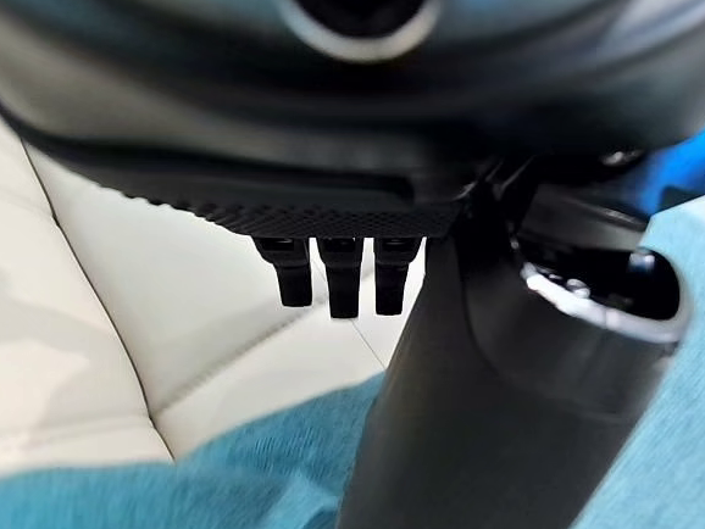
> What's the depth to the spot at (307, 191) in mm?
69 mm
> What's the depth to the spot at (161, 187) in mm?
70 mm
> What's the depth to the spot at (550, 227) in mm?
63 mm
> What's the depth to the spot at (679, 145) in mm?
59 mm
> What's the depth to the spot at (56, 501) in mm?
133 mm
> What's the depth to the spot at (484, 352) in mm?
67 mm
